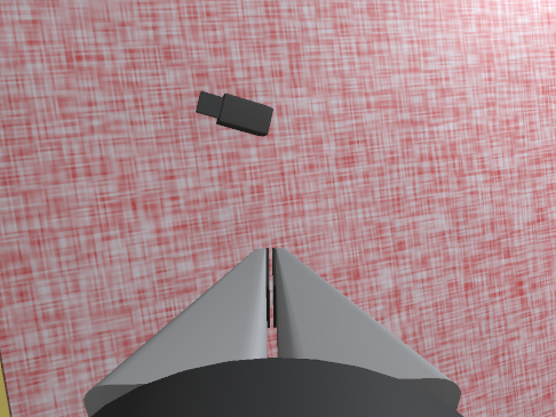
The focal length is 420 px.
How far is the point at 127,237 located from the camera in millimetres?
310

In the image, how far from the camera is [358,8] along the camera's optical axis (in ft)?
1.18

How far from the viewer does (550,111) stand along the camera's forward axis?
423 millimetres

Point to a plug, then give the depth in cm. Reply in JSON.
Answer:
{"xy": [236, 112], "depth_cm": 31.8}

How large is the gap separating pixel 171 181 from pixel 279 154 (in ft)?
0.29

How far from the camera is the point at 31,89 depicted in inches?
11.42

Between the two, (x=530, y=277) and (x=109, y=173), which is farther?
(x=530, y=277)

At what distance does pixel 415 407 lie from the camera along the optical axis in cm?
5.4

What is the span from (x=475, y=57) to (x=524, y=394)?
0.33 metres

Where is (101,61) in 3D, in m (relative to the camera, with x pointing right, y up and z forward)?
(-0.127, 0.106, 0.303)

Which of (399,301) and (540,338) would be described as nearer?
(399,301)

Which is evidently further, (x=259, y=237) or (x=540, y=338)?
(x=540, y=338)

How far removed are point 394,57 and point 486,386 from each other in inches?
12.65

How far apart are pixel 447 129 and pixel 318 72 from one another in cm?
13.4

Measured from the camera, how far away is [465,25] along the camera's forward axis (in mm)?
392

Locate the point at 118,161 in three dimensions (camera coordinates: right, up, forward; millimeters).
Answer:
(-117, 34, 307)

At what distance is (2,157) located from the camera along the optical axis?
0.29 m

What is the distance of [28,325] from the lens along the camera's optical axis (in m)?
0.29
